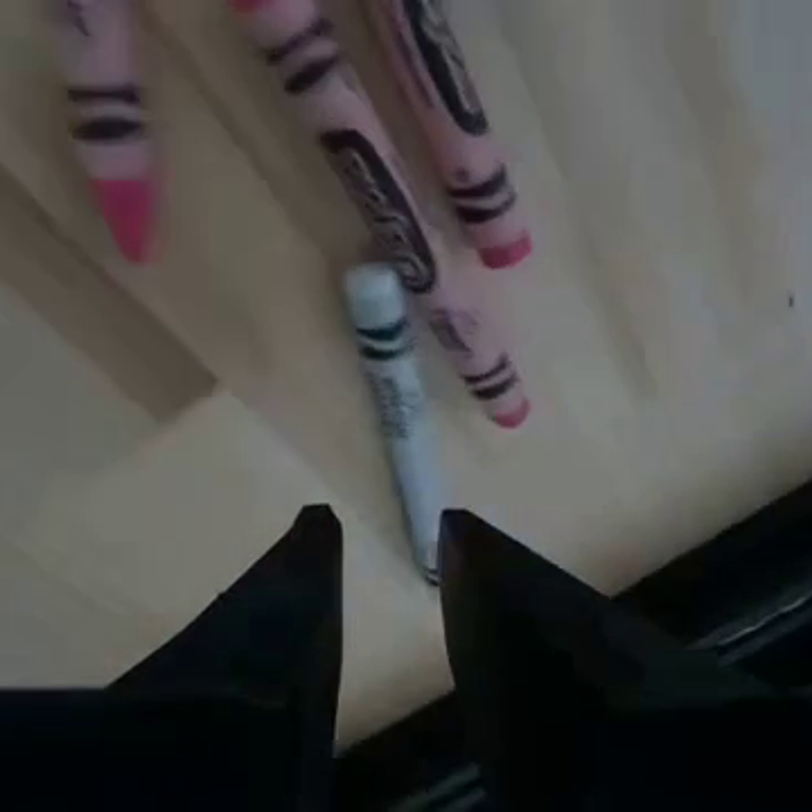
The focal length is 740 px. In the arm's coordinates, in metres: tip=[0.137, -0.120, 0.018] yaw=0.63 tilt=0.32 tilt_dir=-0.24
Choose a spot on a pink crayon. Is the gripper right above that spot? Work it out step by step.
Pink crayon: at (107, 116)
Going straight down, the gripper lands at: (352, 419)
Error right in the picture ≈ -0.034 m
Error up in the picture ≈ 0.055 m
Picture right, in the arm's axes = (cos(yaw), sin(yaw)) = (cos(0.63), sin(0.63)) = (0.808, 0.589)
Picture up, in the arm's axes = (-sin(yaw), cos(yaw)) = (-0.589, 0.808)
Move = error right * picture right + error up * picture up = -0.034 * (0.808, 0.589) + 0.055 * (-0.589, 0.808) = (-0.060, 0.024) m
New position = tip + move = (0.137, -0.120) + (-0.060, 0.024) = (0.077, -0.096) m
Length of the move = sqrt((-0.060)^2 + 0.024^2) = 0.065 m
Lined up (within 0.02 m)? 0.065 >= 0.02, so no
